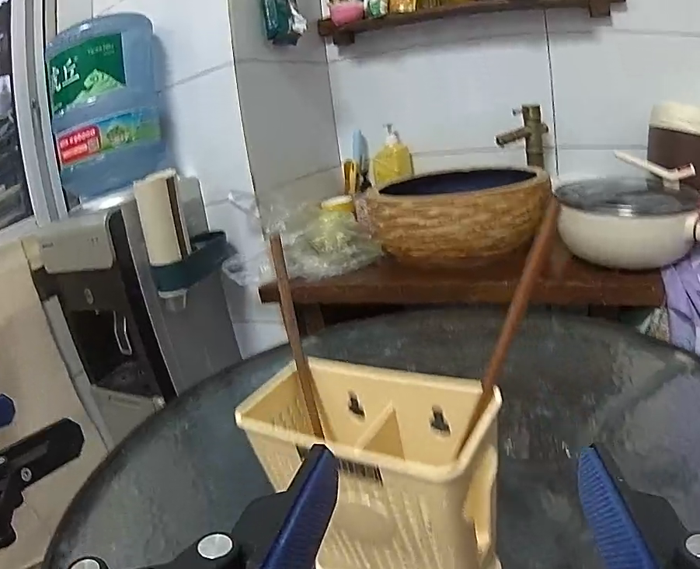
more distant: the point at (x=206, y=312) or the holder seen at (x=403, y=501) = The point at (x=206, y=312).
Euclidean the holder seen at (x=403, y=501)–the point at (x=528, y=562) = 6.1 in.
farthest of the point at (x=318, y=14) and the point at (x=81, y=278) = The point at (x=318, y=14).
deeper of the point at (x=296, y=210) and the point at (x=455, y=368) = The point at (x=296, y=210).
